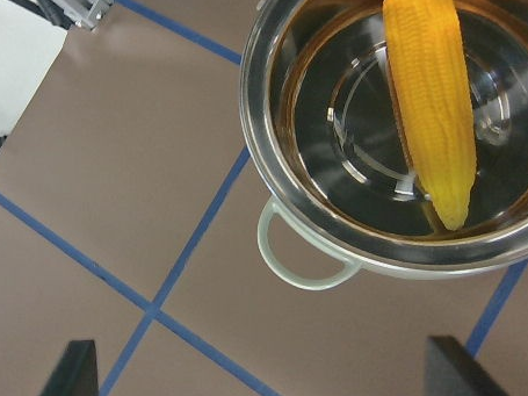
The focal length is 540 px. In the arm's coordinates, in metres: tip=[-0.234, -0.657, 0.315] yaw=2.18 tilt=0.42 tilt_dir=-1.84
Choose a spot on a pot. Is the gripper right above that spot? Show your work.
Pot: at (316, 103)
Going straight down, the gripper lands at: (331, 299)
Error right in the picture ≈ 0.001 m
Error up in the picture ≈ 0.155 m
Picture right, in the arm's axes = (cos(yaw), sin(yaw)) = (cos(2.18), sin(2.18)) = (-0.572, 0.820)
Picture up, in the arm's axes = (-sin(yaw), cos(yaw)) = (-0.820, -0.572)
Move = error right × picture right + error up × picture up = 0.001 × (-0.572, 0.820) + 0.155 × (-0.820, -0.572) = (-0.128, -0.088) m
New position = tip + move = (-0.234, -0.657) + (-0.128, -0.088) = (-0.362, -0.745) m
Distance to move = √((-0.128)² + (-0.088)²) = 0.155 m
Lined up (within 0.02 m)? 0.155 ≥ 0.02, so no
